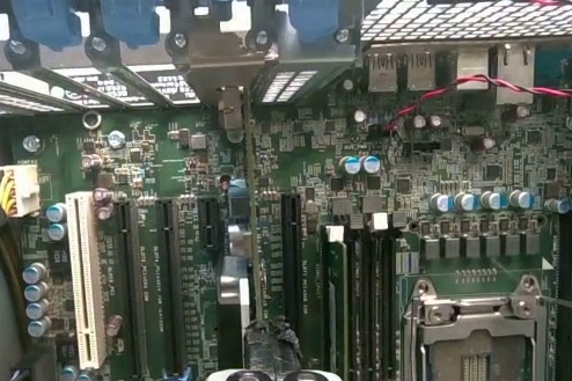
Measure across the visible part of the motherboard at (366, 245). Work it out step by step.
Physical size ≈ 27.4 cm
Endpoints: (24, 233), (558, 252)
Size in the image = √((558 − 24)² + (252 − 233)²) = 534 px
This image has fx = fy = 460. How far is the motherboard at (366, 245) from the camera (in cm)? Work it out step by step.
Distance = focal length × physical size / size in the image = 460 × 27.4 / 534 = 23.6 cm
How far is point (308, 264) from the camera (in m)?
0.23
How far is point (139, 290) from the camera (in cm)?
22.8
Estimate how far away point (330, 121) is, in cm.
22.5
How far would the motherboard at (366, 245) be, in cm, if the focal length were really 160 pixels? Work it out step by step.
Distance = focal length × physical size / size in the image = 160 × 27.4 / 534 = 8.2 cm
